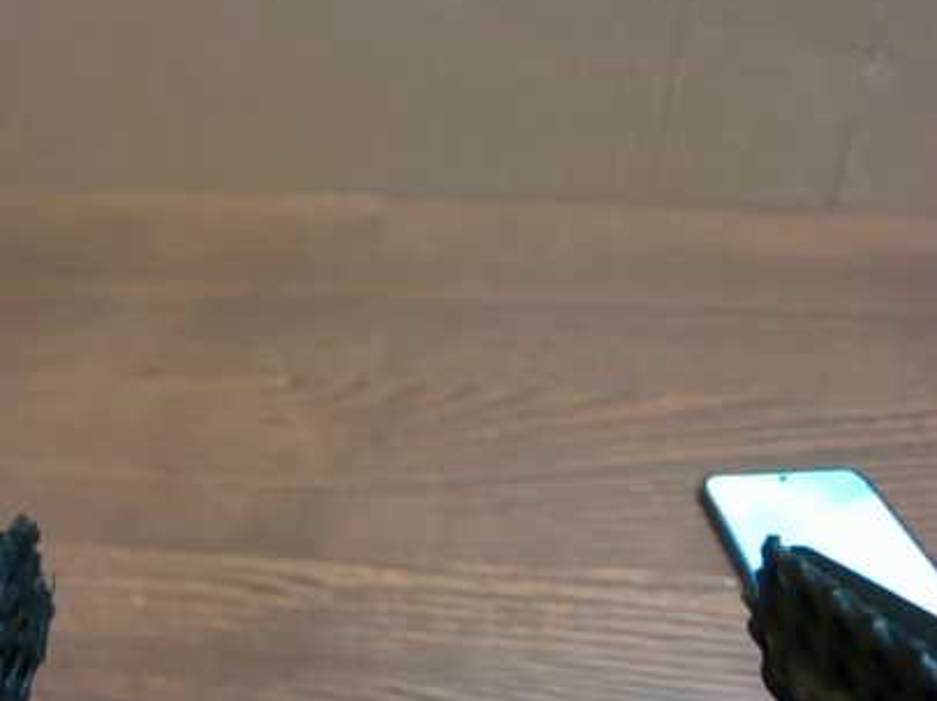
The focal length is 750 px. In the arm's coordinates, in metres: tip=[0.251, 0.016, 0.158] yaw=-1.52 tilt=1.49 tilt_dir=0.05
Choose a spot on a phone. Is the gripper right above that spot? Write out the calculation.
Phone: at (820, 507)
Going straight down, the gripper lands: below the picture
Error right in the picture ≈ 0.180 m
Error up in the picture ≈ 0.169 m
Picture right, in the arm's axes = (cos(yaw), sin(yaw)) = (cos(-1.52), sin(-1.52)) = (0.051, -0.999)
Picture up, in the arm's axes = (-sin(yaw), cos(yaw)) = (0.999, 0.051)
Move = error right · picture right + error up · picture up = 0.180 · (0.051, -0.999) + 0.169 · (0.999, 0.051) = (0.178, -0.171) m
Goal = tip + move = (0.251, 0.016) + (0.178, -0.171) = (0.429, -0.155) m
Length of the move = √(0.178² + (-0.171)²) = 0.247 m
Lined up (within 0.02 m)? 0.247 ≥ 0.02, so no
